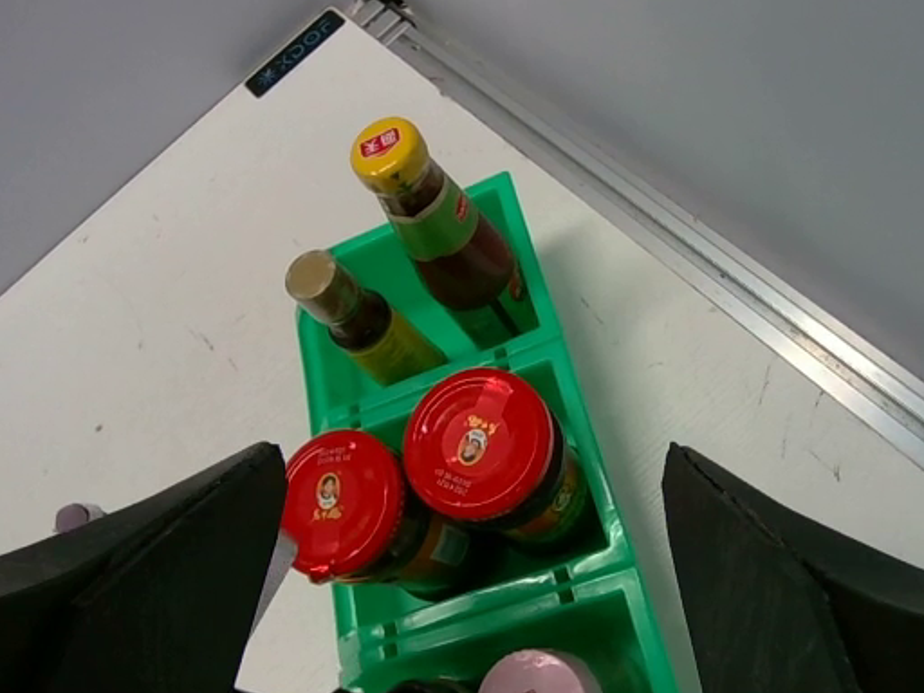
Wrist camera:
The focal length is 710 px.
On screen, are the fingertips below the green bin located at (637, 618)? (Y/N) N
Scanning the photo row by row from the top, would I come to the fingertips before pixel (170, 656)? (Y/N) Y
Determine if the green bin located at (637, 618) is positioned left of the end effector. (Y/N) N
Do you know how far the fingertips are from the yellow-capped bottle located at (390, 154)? 19.4 cm
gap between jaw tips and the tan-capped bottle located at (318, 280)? 21.8 cm
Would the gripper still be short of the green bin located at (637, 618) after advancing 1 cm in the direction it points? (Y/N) Y
